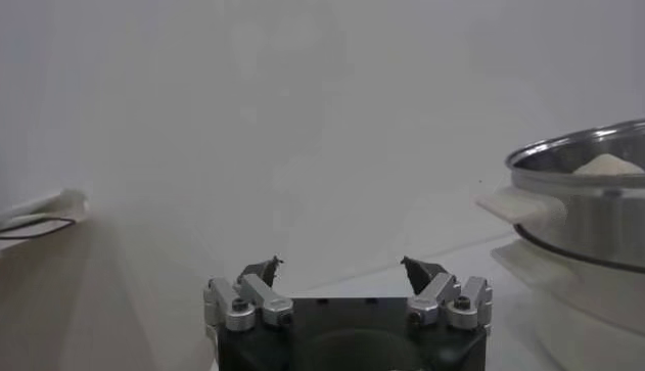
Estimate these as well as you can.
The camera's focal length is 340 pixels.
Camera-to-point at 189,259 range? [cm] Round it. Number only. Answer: 67
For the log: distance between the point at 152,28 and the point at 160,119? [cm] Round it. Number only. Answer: 15
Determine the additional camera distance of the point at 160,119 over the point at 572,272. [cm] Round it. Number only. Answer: 33
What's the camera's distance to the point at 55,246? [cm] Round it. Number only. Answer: 65
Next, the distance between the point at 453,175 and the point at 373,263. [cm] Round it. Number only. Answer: 24
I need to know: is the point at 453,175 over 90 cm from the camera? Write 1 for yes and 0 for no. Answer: 0
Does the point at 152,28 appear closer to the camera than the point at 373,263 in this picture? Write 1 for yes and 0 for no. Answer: 1
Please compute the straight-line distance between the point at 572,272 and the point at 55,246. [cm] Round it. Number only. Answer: 82
